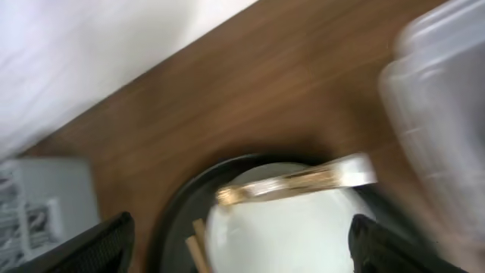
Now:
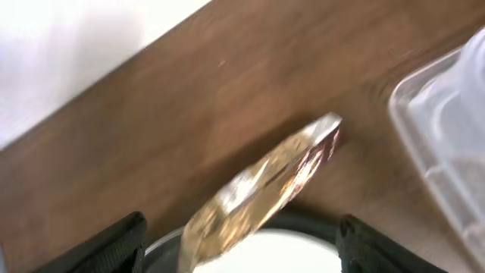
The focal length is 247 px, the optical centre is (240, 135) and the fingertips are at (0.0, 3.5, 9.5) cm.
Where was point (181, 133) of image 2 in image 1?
[225, 98]
